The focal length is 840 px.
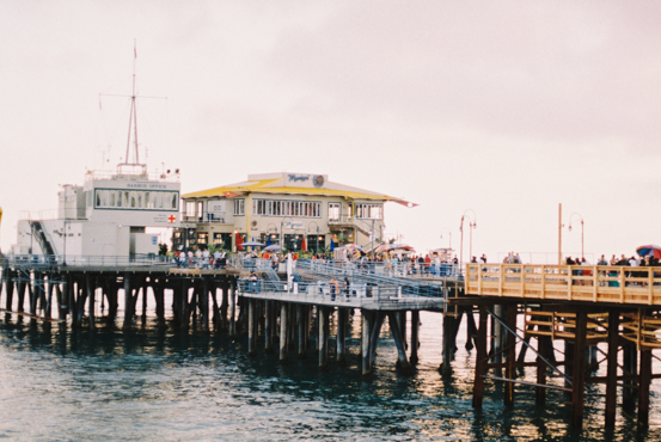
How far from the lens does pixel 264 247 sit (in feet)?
216

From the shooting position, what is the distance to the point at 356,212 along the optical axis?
76869mm

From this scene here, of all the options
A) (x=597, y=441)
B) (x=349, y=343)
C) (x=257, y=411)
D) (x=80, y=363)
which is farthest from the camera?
(x=349, y=343)

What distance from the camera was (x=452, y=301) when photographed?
3325 centimetres

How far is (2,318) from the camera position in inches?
2882

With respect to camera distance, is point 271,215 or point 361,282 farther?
point 271,215

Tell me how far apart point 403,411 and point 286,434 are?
5.60 metres

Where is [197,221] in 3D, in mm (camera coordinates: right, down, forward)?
(-12285, 66, 78244)

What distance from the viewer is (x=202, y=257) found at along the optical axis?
64580mm

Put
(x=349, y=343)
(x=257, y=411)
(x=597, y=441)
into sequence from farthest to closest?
1. (x=349, y=343)
2. (x=257, y=411)
3. (x=597, y=441)

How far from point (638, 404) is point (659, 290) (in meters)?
5.38

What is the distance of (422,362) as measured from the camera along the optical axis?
156 ft

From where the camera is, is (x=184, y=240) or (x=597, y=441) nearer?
(x=597, y=441)

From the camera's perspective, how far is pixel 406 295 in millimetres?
42782

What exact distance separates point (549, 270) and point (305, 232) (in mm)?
45110

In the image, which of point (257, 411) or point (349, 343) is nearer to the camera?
point (257, 411)

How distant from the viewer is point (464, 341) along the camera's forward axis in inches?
2531

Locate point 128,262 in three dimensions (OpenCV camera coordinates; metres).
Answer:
(-15.88, 3.26, 66.56)

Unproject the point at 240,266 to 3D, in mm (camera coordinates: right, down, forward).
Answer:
(-6230, 3209, 58551)

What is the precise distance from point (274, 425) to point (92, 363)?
18.8 m

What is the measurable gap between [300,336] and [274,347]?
6.41 metres

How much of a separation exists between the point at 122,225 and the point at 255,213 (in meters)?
11.2

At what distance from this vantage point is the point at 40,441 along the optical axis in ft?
95.4
